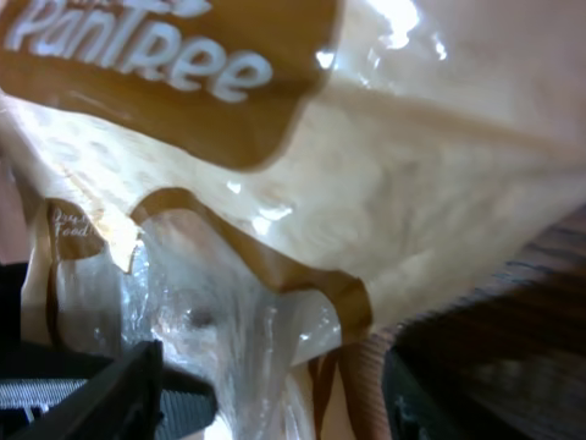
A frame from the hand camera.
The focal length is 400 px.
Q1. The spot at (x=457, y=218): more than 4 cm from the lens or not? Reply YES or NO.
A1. YES

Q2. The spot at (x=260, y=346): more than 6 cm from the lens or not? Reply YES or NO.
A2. YES

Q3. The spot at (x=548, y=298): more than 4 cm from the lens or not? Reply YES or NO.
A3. YES

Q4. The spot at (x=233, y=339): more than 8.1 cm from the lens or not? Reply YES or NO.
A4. YES

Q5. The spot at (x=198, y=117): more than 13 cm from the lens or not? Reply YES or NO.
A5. NO

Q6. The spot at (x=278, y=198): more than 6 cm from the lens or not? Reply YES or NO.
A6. YES

